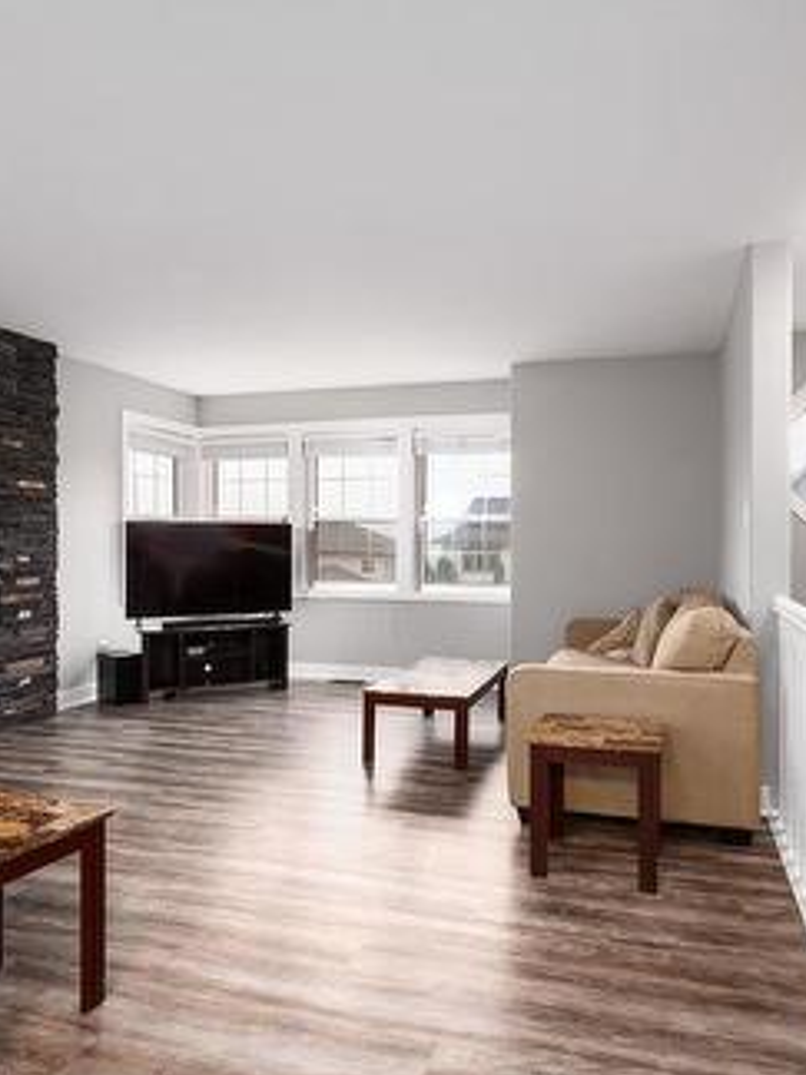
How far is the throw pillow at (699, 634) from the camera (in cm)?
317.8
